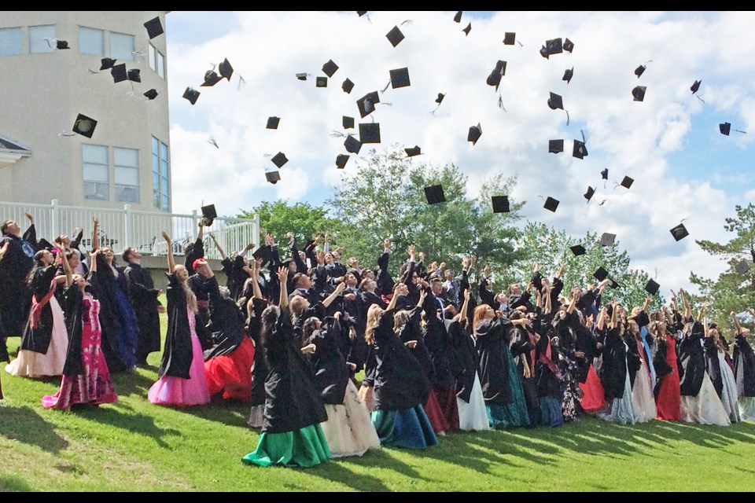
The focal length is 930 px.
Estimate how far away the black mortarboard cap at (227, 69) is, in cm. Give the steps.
Endpoints: (219, 62), (230, 79)
Actual size ≈ 30.4 cm
Size in pixels = √((230 - 219)² + (79 - 62)²) = 20 px
Depth = focal length × actual size / size in pixels = 930 × 30.4 / 20 = 1413.6 cm
